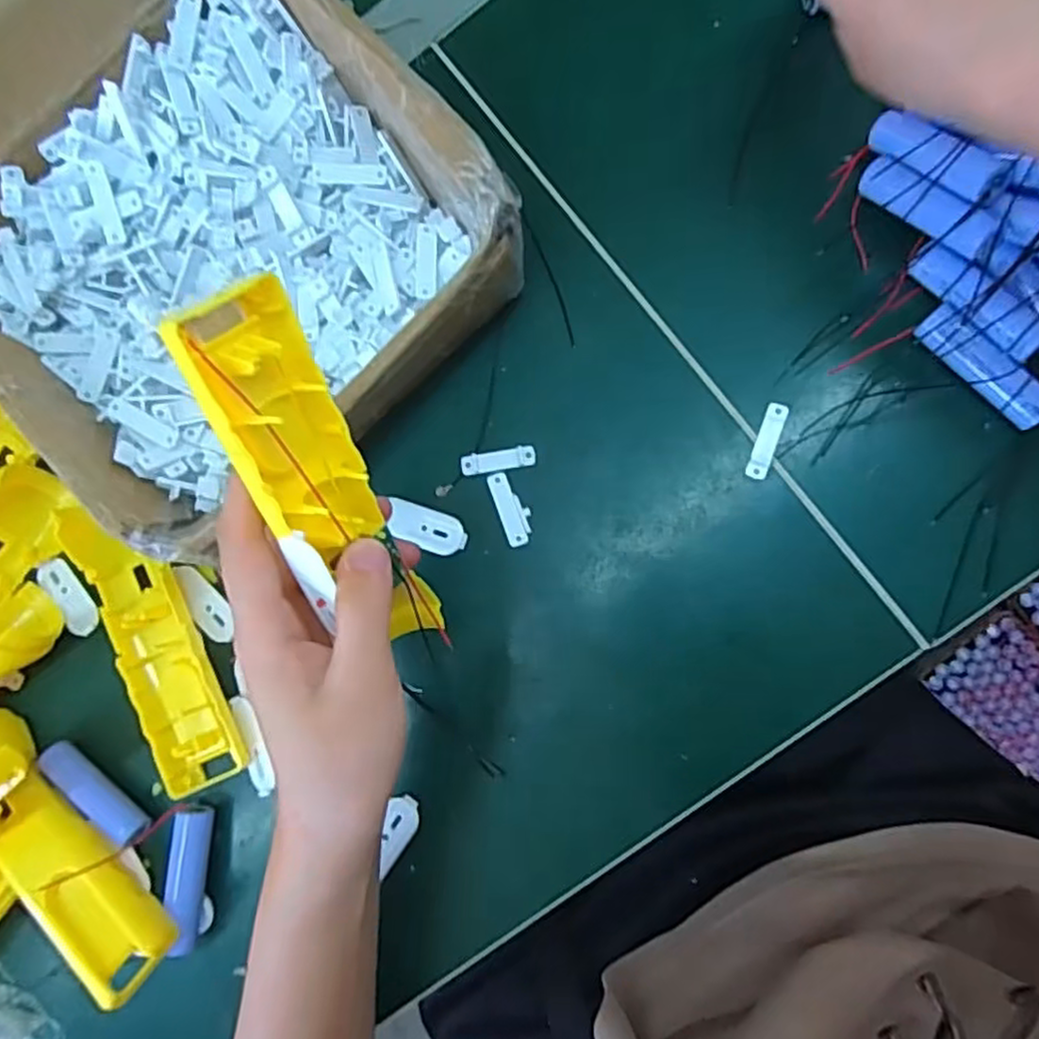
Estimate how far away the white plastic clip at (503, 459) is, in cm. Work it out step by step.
Opposite edges: (460, 467), (536, 454)
Real span ≈ 3.9 cm
Span in pixels = √((536 − 460)² + (467 − 454)²) = 77 px
Focal length ≈ 710 px
Distance = focal length × real span / span in pixels = 710 × 3.9 / 77 = 36.0 cm
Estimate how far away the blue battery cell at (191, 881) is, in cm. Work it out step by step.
Opposite edges: (191, 806), (180, 957)
Real span ≈ 7.5 cm
Span in pixels = √((191 − 180)² + (957 − 806)²) = 151 px
Distance = focal length × real span / span in pixels = 710 × 7.5 / 151 = 35.3 cm
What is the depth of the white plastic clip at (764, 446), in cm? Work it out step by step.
Opposite edges: (780, 403), (754, 480)
Real span ≈ 3.9 cm
Span in pixels = √((780 − 754)² + (480 − 403)²) = 81 px
Distance = focal length × real span / span in pixels = 710 × 3.9 / 81 = 34.2 cm
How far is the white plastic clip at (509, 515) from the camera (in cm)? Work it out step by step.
Opposite edges: (498, 472), (525, 545)
Real span ≈ 3.9 cm
Span in pixels = √((525 − 498)² + (545 − 472)²) = 78 px
Distance = focal length × real span / span in pixels = 710 × 3.9 / 78 = 35.5 cm
